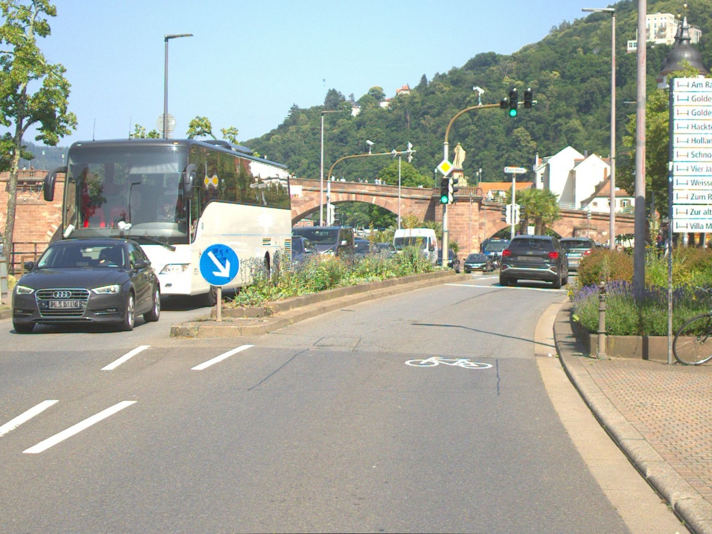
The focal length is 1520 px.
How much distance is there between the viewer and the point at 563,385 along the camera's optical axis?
15328mm

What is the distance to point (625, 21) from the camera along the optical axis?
123 feet

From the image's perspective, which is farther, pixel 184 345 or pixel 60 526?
pixel 184 345

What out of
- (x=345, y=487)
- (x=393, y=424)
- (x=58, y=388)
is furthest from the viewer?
(x=58, y=388)

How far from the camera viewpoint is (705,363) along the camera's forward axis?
58.5ft

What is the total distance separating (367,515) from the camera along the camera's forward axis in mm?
8268

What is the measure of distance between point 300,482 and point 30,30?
28804 mm

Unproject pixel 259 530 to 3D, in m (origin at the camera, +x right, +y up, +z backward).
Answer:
(-0.49, -1.33, -7.74)

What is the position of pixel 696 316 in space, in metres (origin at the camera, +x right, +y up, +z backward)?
(4.05, -0.59, -18.17)

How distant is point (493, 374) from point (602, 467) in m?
6.36

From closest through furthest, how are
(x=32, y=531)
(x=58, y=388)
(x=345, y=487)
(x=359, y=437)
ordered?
(x=32, y=531) → (x=345, y=487) → (x=359, y=437) → (x=58, y=388)

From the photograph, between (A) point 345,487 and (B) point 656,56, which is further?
(B) point 656,56

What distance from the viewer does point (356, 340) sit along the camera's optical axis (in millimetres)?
20445

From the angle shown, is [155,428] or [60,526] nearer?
[60,526]

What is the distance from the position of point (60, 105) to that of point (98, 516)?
2923 centimetres

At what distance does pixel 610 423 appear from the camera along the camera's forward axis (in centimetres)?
1231

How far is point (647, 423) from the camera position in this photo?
38.6ft

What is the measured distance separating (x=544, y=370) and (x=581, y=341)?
4.08 meters

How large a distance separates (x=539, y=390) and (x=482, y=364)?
2772 mm

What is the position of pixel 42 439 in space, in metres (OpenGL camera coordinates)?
(-2.26, -1.24, -11.02)

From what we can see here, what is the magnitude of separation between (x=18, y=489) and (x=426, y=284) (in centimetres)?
2987

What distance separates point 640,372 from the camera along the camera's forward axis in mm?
16250

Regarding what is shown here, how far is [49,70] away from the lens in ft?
117
